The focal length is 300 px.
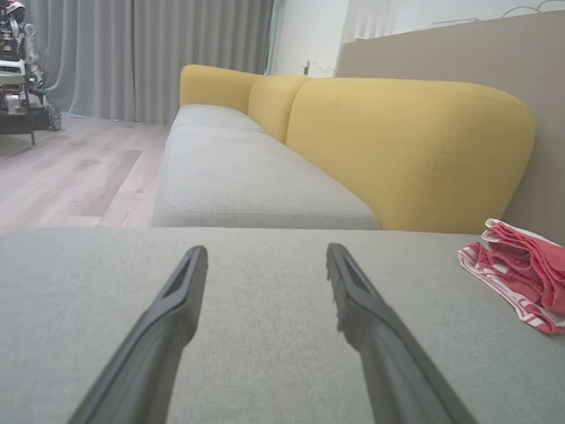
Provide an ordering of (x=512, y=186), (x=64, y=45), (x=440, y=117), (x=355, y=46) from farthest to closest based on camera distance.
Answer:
(x=64, y=45), (x=355, y=46), (x=512, y=186), (x=440, y=117)

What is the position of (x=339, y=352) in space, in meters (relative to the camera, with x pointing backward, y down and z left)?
(-0.280, 0.132, -0.054)

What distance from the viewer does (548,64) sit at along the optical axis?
0.784 m

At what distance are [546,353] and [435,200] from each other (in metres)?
0.476

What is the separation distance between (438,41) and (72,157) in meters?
2.101

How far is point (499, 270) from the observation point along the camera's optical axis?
437 millimetres

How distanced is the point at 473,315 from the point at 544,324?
89mm

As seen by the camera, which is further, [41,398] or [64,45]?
[64,45]

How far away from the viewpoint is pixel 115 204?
4.465 ft

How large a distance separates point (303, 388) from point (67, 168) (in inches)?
77.60

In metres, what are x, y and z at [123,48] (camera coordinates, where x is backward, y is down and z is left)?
(-3.200, -1.767, 1.707)

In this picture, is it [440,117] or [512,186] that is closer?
[440,117]

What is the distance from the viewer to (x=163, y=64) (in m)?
3.366

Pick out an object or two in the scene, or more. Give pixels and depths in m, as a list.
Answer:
- yellow backrest (412, 152): 0.779 m
- shorts (549, 282): 0.362 m

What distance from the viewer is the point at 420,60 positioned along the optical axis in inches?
48.91

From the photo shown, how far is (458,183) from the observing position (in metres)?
0.751

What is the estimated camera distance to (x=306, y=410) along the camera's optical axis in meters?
0.225

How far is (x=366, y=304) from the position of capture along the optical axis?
0.247ft
